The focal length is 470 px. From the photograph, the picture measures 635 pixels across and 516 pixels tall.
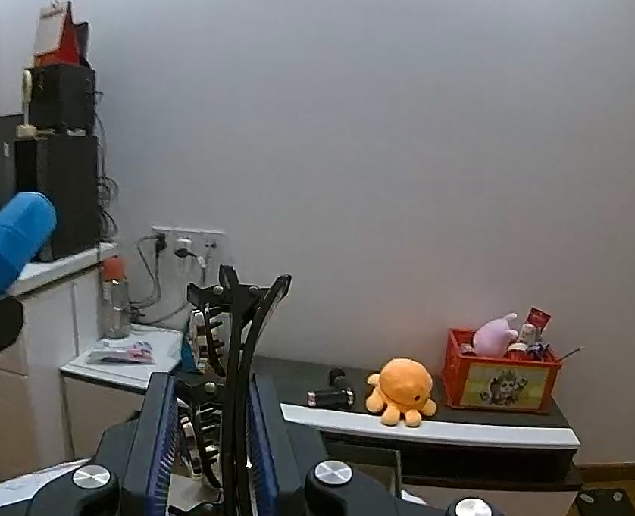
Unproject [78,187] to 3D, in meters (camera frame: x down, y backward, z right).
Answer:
(-0.218, -1.252, -0.703)

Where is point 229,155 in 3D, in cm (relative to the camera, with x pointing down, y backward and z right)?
(-31.0, -137.2, -25.9)

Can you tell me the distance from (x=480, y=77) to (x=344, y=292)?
0.772 meters

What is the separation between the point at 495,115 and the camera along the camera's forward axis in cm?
127.7

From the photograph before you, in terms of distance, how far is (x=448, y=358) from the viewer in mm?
1362

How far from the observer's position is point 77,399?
3.772 ft

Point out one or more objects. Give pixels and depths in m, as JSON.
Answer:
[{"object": "case", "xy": [9, 237], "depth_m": 0.129}, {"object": "red toy crate", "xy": [502, 381], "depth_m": 1.198}, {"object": "low cabinet", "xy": [445, 434], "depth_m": 1.084}]

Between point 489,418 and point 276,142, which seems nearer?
point 489,418

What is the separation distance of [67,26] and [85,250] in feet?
2.302

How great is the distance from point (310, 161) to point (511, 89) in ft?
2.180

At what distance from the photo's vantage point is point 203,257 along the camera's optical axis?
4.702 feet

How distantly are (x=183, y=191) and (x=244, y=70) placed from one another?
1.391 ft

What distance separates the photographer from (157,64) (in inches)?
52.58

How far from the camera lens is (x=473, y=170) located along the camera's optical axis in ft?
4.309

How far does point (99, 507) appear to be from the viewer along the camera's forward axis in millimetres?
64

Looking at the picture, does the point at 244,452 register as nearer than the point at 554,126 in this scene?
Yes

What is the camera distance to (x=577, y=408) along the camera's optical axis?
1415 millimetres

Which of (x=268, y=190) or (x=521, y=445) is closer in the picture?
(x=521, y=445)
